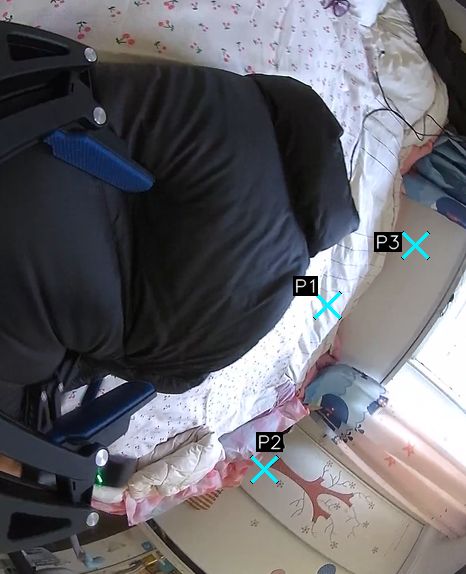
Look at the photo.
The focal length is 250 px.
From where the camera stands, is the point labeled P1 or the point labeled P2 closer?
the point labeled P1
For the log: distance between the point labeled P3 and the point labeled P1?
around 51.6 centimetres
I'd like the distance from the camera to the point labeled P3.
around 83.9 centimetres
